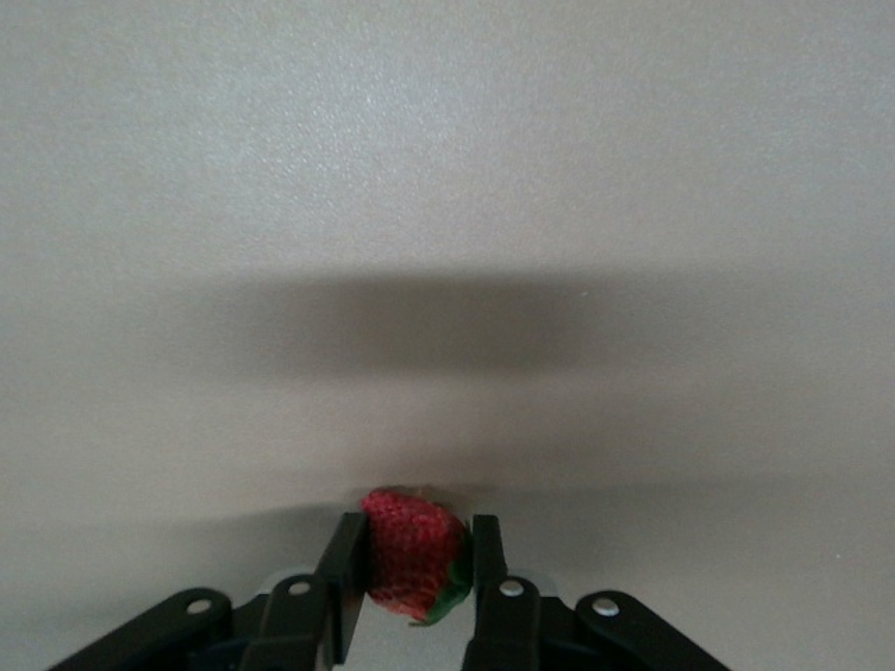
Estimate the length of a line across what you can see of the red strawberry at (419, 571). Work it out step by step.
Physical size ≈ 3.3 cm
Opposite edges: (414, 494), (423, 623)
Size in pixels = √((423 − 414)² + (623 − 494)²) = 129 px
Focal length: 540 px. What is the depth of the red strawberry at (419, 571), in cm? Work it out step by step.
Distance from the camera = focal length × physical size / size in pixels = 540 × 3.3 / 129 = 13.8 cm
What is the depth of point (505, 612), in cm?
10.8
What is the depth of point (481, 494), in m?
0.16
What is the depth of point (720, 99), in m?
0.14
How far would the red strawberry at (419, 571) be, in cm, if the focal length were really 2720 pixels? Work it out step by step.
Distance from the camera = focal length × physical size / size in pixels = 2720 × 3.3 / 129 = 69.6 cm
